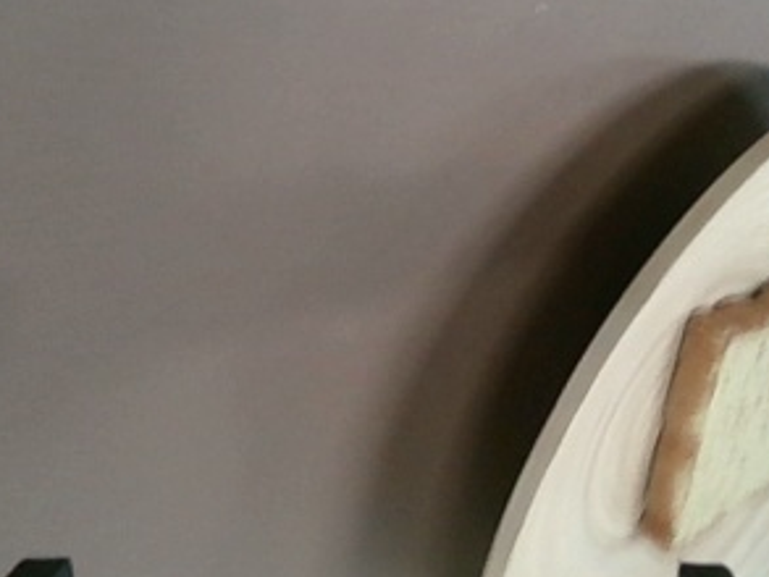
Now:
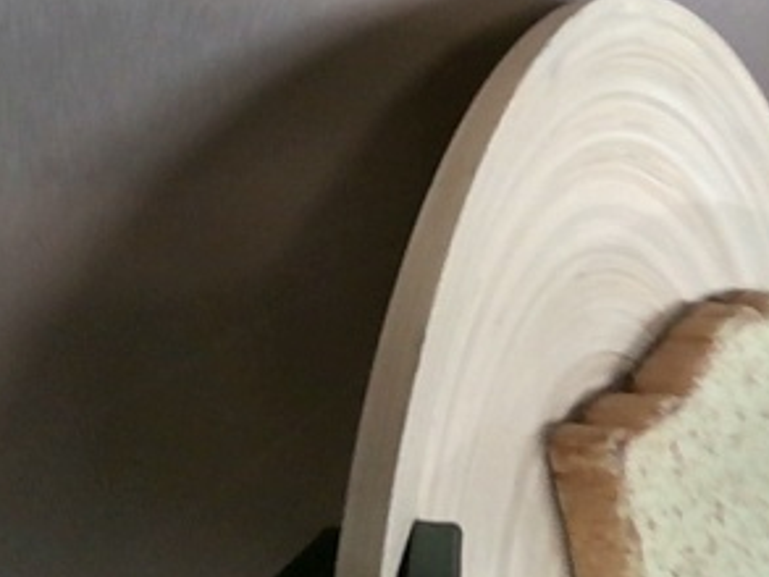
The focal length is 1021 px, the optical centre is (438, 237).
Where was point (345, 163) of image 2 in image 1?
[630, 115]
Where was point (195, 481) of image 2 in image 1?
[523, 296]
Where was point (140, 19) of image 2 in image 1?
[556, 35]
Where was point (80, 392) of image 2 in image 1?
[488, 241]
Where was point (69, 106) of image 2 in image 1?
[518, 84]
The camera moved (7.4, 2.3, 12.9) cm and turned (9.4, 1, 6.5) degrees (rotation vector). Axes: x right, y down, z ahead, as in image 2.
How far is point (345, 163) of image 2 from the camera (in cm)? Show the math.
Same point in image 1: (630, 115)
Lens distortion: small
With the camera's turn undone = (630, 115) rotated by (-9.4, -1, -6.5) degrees = (605, 263)
Shift in x = 605 - 345 = 260 px
Pixels from centre = 605 - 438 = 167 px
Depth = (focal length · move right - pixels from centre · move ahead) / shift = (1021 · 7.4 - 167 · 12.9) / 260 = (7555.4 - 2154.3) / 260 = 5401.1 / 260 = 20.8 cm
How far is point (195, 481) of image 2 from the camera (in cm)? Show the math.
Same point in image 1: (523, 296)
Lens distortion: small
With the camera's turn undone = (523, 296) rotated by (-9.4, -1, -6.5) degrees = (523, 457)
Shift in x = 523 - 195 = 328 px
Pixels from centre = 523 - 438 = 85 px
Depth = (focal length · move right - pixels from centre · move ahead) / shift = (1021 · 7.4 - 85 · 12.9) / 328 = (7555.4 - 1096.5) / 328 = 6458.9 / 328 = 19.7 cm
